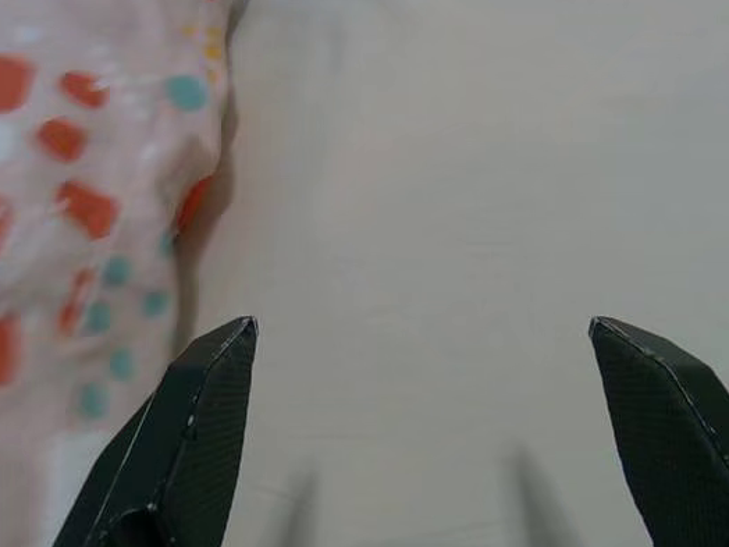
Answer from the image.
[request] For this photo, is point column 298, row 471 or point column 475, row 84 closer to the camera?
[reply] point column 298, row 471
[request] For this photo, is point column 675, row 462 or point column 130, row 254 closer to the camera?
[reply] point column 675, row 462
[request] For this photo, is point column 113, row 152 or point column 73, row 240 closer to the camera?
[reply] point column 73, row 240
